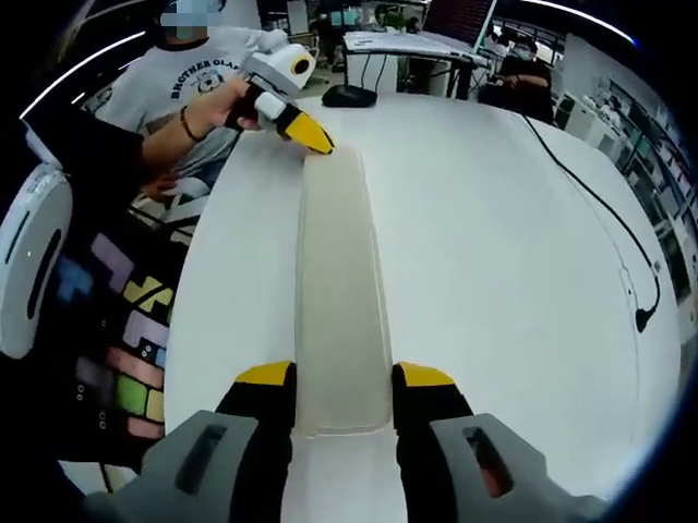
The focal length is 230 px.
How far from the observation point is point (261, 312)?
16.3 cm

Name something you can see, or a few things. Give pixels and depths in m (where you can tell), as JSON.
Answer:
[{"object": "grey shirt", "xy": [185, 87]}, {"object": "white table", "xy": [513, 240], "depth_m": 0.182}, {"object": "black cable", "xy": [642, 318]}]

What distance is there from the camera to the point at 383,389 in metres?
0.104

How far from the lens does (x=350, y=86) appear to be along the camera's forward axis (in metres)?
0.321

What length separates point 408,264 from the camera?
17.6cm

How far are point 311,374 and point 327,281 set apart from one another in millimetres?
53

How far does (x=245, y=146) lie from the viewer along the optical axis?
11.39 inches

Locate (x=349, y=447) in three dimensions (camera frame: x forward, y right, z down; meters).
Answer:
(0.112, 0.002, 0.120)

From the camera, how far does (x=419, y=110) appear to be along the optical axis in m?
0.321

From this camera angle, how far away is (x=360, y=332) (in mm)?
117

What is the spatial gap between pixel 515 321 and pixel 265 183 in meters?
0.280

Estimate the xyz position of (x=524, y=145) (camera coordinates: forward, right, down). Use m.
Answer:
(0.277, 0.316, -0.206)

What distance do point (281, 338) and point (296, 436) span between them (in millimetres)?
72

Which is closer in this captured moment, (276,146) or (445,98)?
(276,146)

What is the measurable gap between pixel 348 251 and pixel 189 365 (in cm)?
15.8

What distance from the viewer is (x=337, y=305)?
0.124m

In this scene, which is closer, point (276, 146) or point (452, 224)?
point (452, 224)
